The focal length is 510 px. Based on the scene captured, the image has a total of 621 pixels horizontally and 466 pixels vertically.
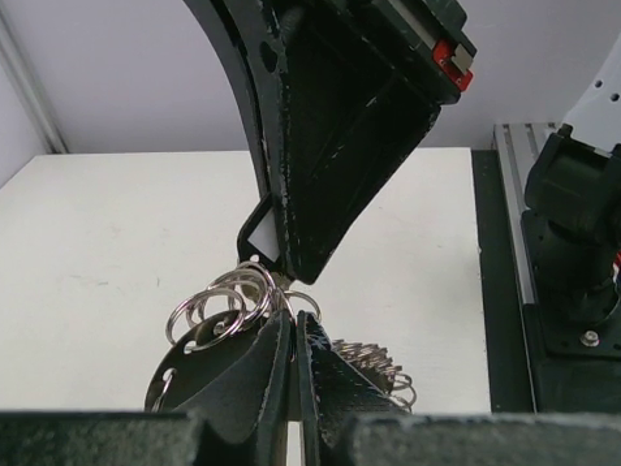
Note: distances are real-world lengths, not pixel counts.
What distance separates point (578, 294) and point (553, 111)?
1.178 feet

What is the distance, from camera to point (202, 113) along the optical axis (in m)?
0.814

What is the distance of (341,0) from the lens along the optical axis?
0.157 metres

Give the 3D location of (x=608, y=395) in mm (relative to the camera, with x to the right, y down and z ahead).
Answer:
(233, 126, 393)

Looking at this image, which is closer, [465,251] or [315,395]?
[315,395]

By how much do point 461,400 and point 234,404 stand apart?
0.374m

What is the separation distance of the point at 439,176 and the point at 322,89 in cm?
51.7

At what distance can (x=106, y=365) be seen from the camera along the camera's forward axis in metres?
0.479

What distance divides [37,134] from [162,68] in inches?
10.48

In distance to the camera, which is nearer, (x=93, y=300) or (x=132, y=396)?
(x=132, y=396)

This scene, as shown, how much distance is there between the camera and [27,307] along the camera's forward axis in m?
0.557

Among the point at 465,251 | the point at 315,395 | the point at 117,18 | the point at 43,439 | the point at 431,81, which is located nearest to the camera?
the point at 43,439

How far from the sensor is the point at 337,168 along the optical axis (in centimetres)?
18.0

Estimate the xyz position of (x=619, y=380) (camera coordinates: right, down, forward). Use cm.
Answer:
(24.5, 11.7, 40.1)

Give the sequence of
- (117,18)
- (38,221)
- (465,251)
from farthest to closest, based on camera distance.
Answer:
(117,18)
(38,221)
(465,251)

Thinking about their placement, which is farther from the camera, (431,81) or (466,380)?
(466,380)

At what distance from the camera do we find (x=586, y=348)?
0.423 metres

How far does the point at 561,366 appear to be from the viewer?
16.48 inches

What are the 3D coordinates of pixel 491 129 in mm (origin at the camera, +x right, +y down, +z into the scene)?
(260, -148, 750)

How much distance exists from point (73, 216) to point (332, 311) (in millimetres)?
406

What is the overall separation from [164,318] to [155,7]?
18.04 inches

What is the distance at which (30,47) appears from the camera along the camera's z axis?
79.9 cm

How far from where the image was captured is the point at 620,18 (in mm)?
639
